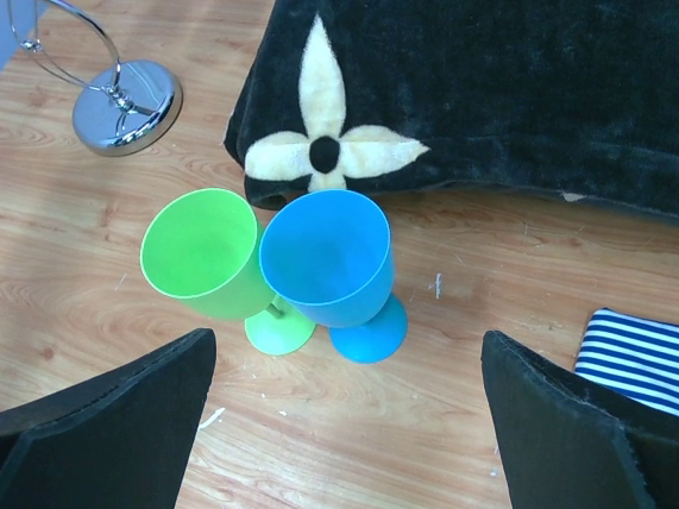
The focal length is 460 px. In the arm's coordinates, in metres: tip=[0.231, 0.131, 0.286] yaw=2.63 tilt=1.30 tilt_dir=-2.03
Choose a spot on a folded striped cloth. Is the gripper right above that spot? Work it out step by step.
Folded striped cloth: at (667, 368)
Going straight down, the gripper lands at: (413, 436)
Error right in the picture ≈ 0.208 m
Error up in the picture ≈ 0.047 m
Picture right, in the arm's axes = (cos(yaw), sin(yaw)) = (cos(2.63), sin(2.63)) = (-0.872, 0.490)
Picture up, in the arm's axes = (-sin(yaw), cos(yaw)) = (-0.490, -0.872)
Move = error right × picture right + error up × picture up = 0.208 × (-0.872, 0.490) + 0.047 × (-0.490, -0.872) = (-0.204, 0.061) m
New position = tip + move = (0.231, 0.131) + (-0.204, 0.061) = (0.027, 0.192) m
Length of the move = √((-0.204)² + 0.061²) = 0.213 m
Lined up (within 0.02 m)? 0.213 ≥ 0.02, so no
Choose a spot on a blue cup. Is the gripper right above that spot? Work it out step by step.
Blue cup: at (325, 256)
Going straight down, the gripper lands at: (413, 436)
Error right in the picture ≈ -0.055 m
Error up in the picture ≈ 0.123 m
Picture right, in the arm's axes = (cos(yaw), sin(yaw)) = (cos(2.63), sin(2.63)) = (-0.872, 0.490)
Picture up, in the arm's axes = (-sin(yaw), cos(yaw)) = (-0.490, -0.872)
Move = error right × picture right + error up × picture up = -0.055 × (-0.872, 0.490) + 0.123 × (-0.490, -0.872) = (-0.012, -0.134) m
New position = tip + move = (0.231, 0.131) + (-0.012, -0.134) = (0.219, -0.003) m
Length of the move = √((-0.012)² + (-0.134)²) = 0.135 m
Lined up (within 0.02 m)? 0.135 ≥ 0.02, so no
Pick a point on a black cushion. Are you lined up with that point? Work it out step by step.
Black cushion: at (526, 95)
Going straight down, the gripper lands at: (413, 436)
Error right in the picture ≈ 0.096 m
Error up in the picture ≈ 0.195 m
Picture right, in the arm's axes = (cos(yaw), sin(yaw)) = (cos(2.63), sin(2.63)) = (-0.872, 0.490)
Picture up, in the arm's axes = (-sin(yaw), cos(yaw)) = (-0.490, -0.872)
Move = error right × picture right + error up × picture up = 0.096 × (-0.872, 0.490) + 0.195 × (-0.490, -0.872) = (-0.179, -0.123) m
New position = tip + move = (0.231, 0.131) + (-0.179, -0.123) = (0.052, 0.008) m
Length of the move = √((-0.179)² + (-0.123)²) = 0.217 m
Lined up (within 0.02 m)? 0.217 ≥ 0.02, so no
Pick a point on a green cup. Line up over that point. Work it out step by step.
Green cup: at (203, 256)
Going straight down, the gripper lands at: (413, 436)
Error right in the picture ≈ -0.152 m
Error up in the picture ≈ 0.126 m
Picture right, in the arm's axes = (cos(yaw), sin(yaw)) = (cos(2.63), sin(2.63)) = (-0.872, 0.490)
Picture up, in the arm's axes = (-sin(yaw), cos(yaw)) = (-0.490, -0.872)
Move = error right × picture right + error up × picture up = -0.152 × (-0.872, 0.490) + 0.126 × (-0.490, -0.872) = (0.071, -0.184) m
New position = tip + move = (0.231, 0.131) + (0.071, -0.184) = (0.302, -0.053) m
Length of the move = √(0.071² + (-0.184)²) = 0.197 m
Lined up to begin with (within 0.02 m)? 0.197 ≥ 0.02, so no
